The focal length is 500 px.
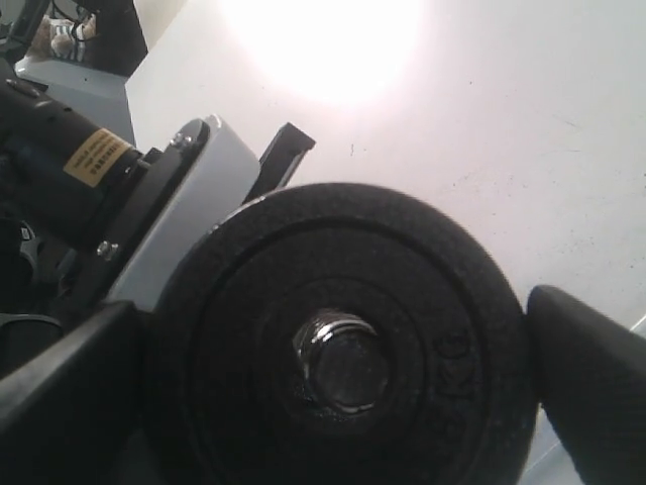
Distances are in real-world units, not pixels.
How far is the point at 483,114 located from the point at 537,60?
0.062 meters

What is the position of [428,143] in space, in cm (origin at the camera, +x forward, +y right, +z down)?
(45.9, 9.8, -7.3)

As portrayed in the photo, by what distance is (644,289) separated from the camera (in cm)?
30.3

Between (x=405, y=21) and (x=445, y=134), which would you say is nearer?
(x=445, y=134)

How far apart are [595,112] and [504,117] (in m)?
0.070

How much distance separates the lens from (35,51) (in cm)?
68.5

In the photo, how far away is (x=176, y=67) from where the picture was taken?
0.675 m

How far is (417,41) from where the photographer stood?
51.7 centimetres

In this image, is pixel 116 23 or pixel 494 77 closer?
pixel 494 77

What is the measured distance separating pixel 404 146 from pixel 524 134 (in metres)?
0.109

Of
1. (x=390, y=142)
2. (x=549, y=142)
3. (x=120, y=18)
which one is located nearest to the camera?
(x=549, y=142)

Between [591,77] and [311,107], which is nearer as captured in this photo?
[591,77]

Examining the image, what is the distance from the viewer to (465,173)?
0.422m

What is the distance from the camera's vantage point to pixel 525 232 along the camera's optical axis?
0.363m

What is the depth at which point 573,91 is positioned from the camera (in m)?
0.397

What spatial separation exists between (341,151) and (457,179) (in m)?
0.132

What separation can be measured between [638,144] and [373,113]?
23.9 centimetres

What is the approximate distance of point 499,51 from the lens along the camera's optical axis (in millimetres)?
457

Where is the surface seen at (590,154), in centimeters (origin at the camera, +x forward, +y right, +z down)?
(36.3, 19.5, -5.0)

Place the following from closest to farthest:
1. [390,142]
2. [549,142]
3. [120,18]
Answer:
[549,142] < [390,142] < [120,18]

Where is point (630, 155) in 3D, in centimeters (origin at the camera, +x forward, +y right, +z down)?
(34.4, 21.1, -4.7)

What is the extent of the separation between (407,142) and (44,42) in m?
0.528

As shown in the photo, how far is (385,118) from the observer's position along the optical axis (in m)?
0.499
